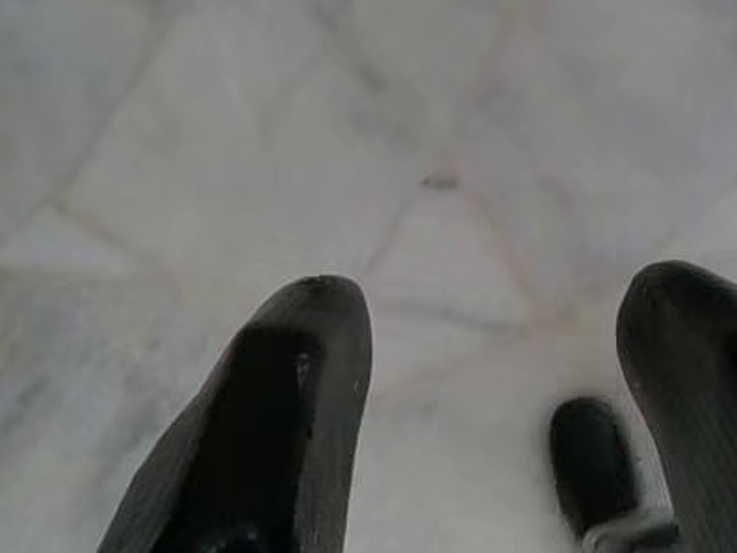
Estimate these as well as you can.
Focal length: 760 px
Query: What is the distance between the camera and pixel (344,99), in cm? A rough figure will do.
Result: 77 cm.
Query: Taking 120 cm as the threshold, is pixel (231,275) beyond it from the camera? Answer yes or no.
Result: No.
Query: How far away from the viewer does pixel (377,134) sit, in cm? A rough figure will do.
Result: 75 cm.
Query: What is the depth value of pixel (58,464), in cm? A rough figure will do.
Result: 75 cm.
